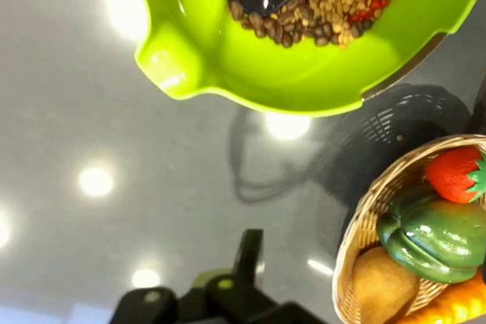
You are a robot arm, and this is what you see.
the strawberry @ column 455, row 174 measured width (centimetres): 4.5
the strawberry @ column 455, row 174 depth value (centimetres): 32.1
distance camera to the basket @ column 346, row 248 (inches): 14.0
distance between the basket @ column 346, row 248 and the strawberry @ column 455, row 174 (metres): 0.107
